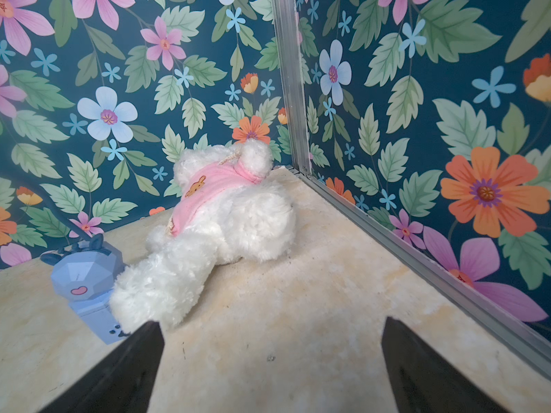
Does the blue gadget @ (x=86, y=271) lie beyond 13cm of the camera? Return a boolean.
True
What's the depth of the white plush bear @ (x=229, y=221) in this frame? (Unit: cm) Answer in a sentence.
From the lens, the white plush bear @ (x=229, y=221) is about 20.5cm away.
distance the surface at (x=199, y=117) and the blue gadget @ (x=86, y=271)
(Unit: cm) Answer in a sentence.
The surface at (x=199, y=117) and the blue gadget @ (x=86, y=271) sit about 32.7cm from each other.
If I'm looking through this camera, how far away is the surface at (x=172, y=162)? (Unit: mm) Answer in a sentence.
The camera sees the surface at (x=172, y=162) at a depth of 460mm.
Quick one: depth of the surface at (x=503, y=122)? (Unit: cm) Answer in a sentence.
The surface at (x=503, y=122) has a depth from the camera of 21.0cm.
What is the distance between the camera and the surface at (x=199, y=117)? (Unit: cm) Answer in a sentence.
The depth of the surface at (x=199, y=117) is 44.8cm.
